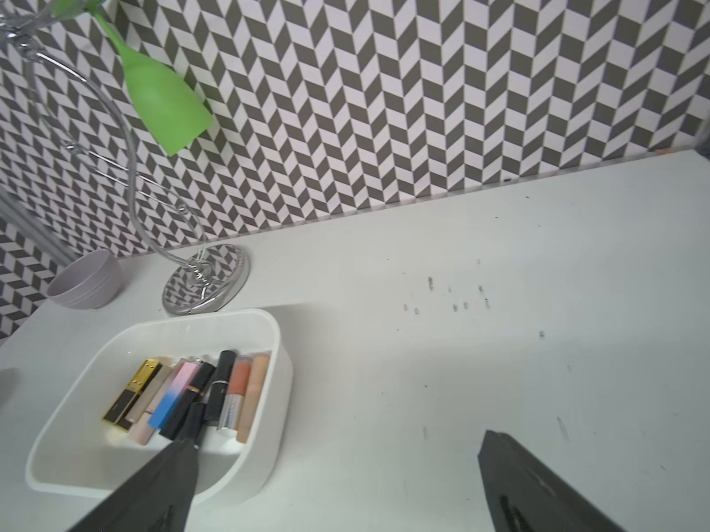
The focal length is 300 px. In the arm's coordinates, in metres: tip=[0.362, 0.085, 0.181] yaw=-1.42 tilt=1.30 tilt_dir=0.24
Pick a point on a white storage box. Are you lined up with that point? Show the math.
White storage box: at (85, 457)
Where the gripper would land if it went straight down: below the image
Error right in the image ≈ -0.313 m
Error up in the image ≈ 0.073 m
Image right, in the arm's axes = (cos(yaw), sin(yaw)) = (cos(-1.42), sin(-1.42)) = (0.150, -0.989)
Image up, in the arm's axes = (-sin(yaw), cos(yaw)) = (0.989, 0.150)
Move = error right × image right + error up × image up = -0.313 × (0.150, -0.989) + 0.073 × (0.989, 0.150) = (0.025, 0.321) m
Goal = tip + move = (0.362, 0.085) + (0.025, 0.321) = (0.387, 0.406) m
Distance to move = √(0.025² + 0.321²) = 0.322 m
Lined up (within 0.02 m)? 0.322 ≥ 0.02, so no
